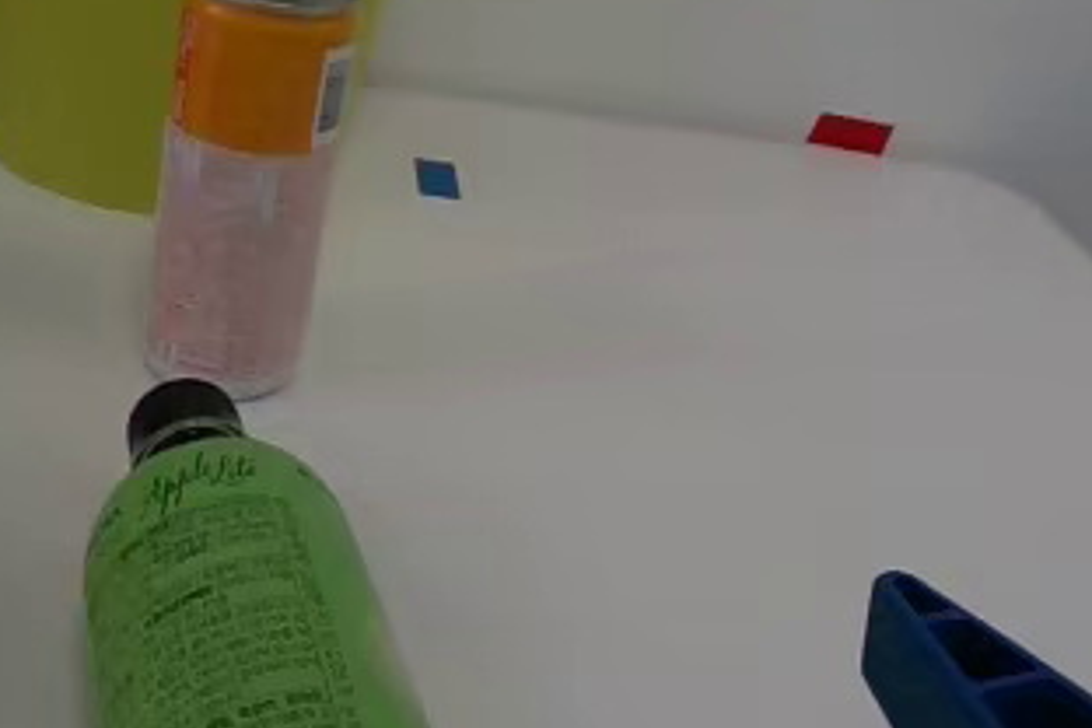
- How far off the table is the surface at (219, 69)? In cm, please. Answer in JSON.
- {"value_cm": 11.2}
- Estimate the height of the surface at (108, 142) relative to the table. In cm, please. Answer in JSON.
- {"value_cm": 2.9}
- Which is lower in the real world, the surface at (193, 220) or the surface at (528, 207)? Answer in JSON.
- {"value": "surface at (528, 207)"}
